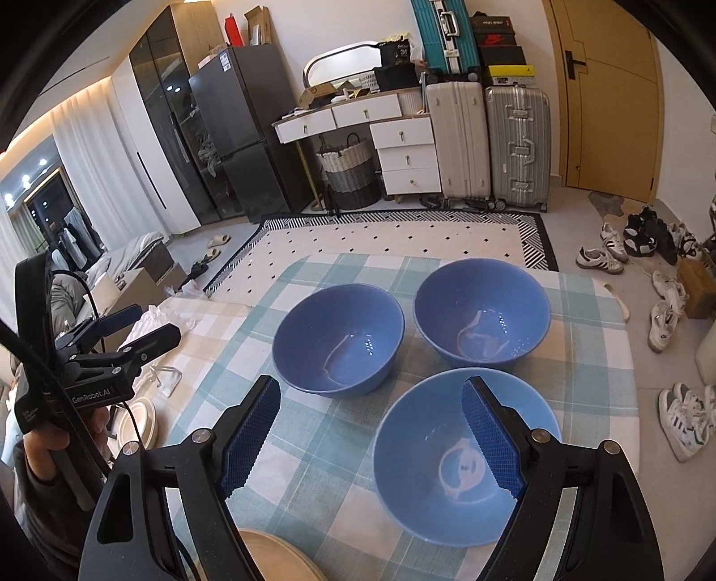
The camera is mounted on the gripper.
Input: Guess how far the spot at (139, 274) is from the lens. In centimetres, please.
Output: Around 106.8 cm.
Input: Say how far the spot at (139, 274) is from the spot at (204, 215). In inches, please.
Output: Around 89.0 in.
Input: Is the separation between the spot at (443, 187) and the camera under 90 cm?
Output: No.
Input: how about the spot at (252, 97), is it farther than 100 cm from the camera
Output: Yes.
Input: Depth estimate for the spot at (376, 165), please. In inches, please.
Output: Around 81.1 in.
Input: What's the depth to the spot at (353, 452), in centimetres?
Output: Around 33.0 cm.
